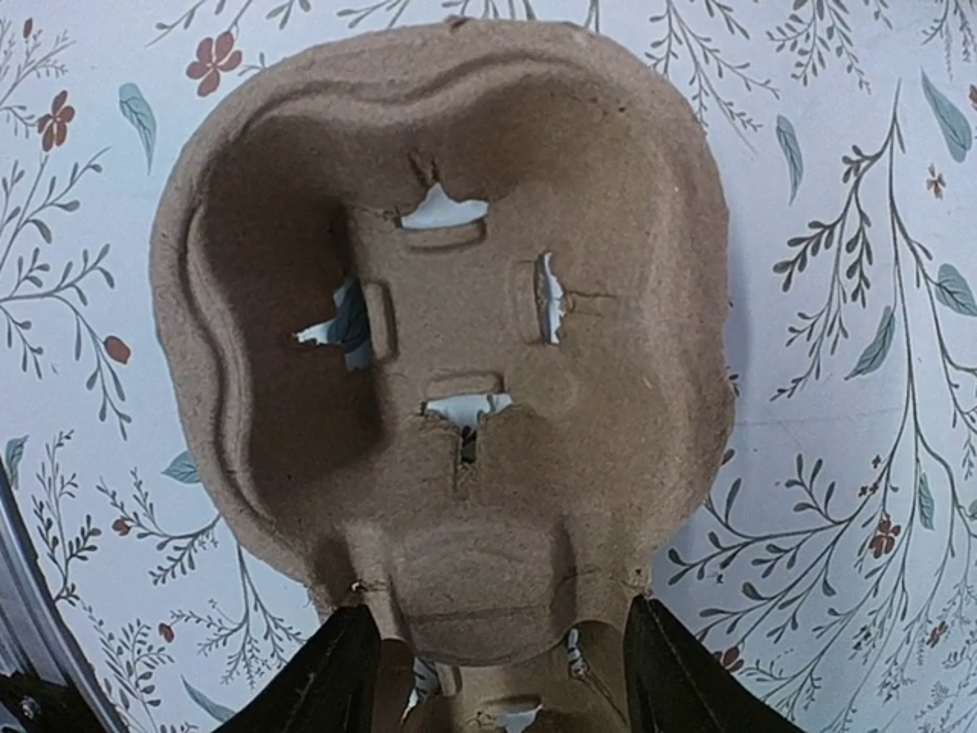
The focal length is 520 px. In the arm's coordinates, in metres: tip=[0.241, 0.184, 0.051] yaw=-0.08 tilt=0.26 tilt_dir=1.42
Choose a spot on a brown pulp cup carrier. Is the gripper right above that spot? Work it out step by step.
Brown pulp cup carrier: at (477, 561)
Spot straight below the gripper: (497, 629)
Offset right in the picture ≈ -0.003 m
Offset up in the picture ≈ 0.018 m
Picture right, in the arm's axes = (cos(yaw), sin(yaw)) = (cos(-0.08), sin(-0.08)) = (0.997, -0.080)
Picture up, in the arm's axes = (-sin(yaw), cos(yaw)) = (0.080, 0.997)
Move = offset right * picture right + offset up * picture up = -0.003 * (0.997, -0.080) + 0.018 * (0.080, 0.997) = (-0.002, 0.018) m
Goal = tip + move = (0.241, 0.184) + (-0.002, 0.018) = (0.239, 0.202) m
Distance to move = sqrt((-0.002)^2 + 0.018^2) = 0.018 m
Lined up (within 0.02 m)? 0.018 < 0.02, so yes
